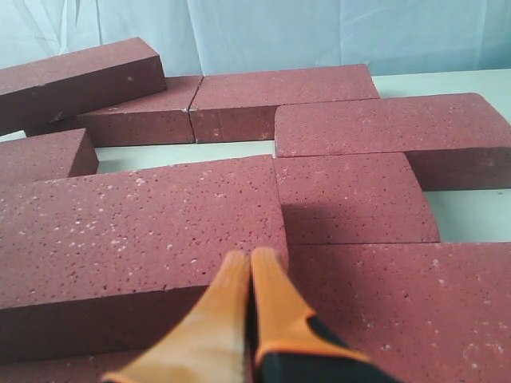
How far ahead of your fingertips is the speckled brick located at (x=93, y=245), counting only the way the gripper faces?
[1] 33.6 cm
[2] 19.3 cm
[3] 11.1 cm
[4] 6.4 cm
3
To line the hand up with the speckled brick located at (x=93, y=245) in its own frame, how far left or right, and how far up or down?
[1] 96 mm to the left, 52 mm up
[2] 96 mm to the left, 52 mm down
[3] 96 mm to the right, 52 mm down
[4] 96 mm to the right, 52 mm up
2
